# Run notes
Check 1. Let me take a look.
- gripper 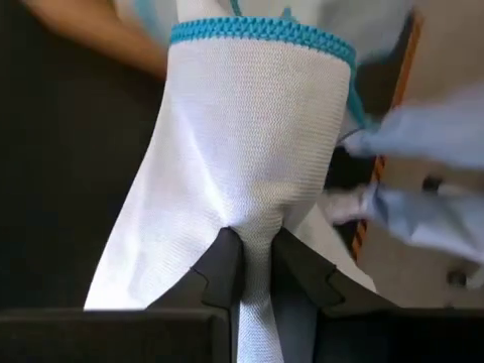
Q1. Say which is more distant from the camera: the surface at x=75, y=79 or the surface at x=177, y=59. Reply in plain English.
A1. Of the surface at x=75, y=79 and the surface at x=177, y=59, the one with the larger depth is the surface at x=75, y=79.

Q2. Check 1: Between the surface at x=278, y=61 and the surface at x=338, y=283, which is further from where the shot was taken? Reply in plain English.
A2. Given the surface at x=338, y=283 and the surface at x=278, y=61, the farther one from the lens is the surface at x=278, y=61.

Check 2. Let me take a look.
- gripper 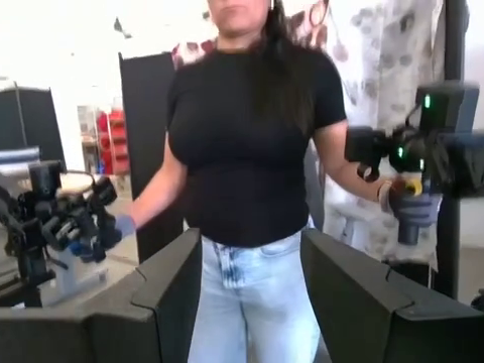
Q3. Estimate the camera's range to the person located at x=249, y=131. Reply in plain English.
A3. The z-distance from the camera to the person located at x=249, y=131 is 63.8 cm.

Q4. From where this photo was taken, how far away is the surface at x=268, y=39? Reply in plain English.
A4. The surface at x=268, y=39 is at a depth of 66.6 cm.

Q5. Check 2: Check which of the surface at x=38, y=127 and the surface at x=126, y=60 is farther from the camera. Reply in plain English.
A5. Depth comparison of the surface at x=38, y=127 and the surface at x=126, y=60: the farther is the surface at x=38, y=127.

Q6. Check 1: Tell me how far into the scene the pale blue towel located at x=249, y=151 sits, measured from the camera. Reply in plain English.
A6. The pale blue towel located at x=249, y=151 lies at roughly 9.3 cm from the camera.

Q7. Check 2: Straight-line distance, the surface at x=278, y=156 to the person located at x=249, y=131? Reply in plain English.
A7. The Euclidean distance from the surface at x=278, y=156 to the person located at x=249, y=131 measures 7.4 cm.

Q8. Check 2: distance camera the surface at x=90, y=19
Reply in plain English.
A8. From where the picture was taken, the surface at x=90, y=19 is about 406.7 cm away.

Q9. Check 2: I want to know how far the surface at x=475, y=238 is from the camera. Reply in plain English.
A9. The depth at the surface at x=475, y=238 is 250.8 cm.

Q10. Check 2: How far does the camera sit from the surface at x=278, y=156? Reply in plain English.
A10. The surface at x=278, y=156 sits 65.2 cm from the camera.

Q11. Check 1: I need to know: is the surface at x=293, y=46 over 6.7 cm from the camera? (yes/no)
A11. yes

